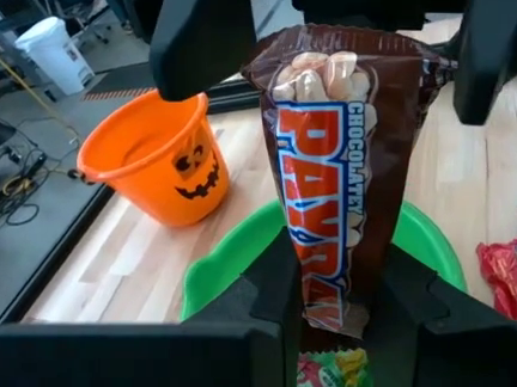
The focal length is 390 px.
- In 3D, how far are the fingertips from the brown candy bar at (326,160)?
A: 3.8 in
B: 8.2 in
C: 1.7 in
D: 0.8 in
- C
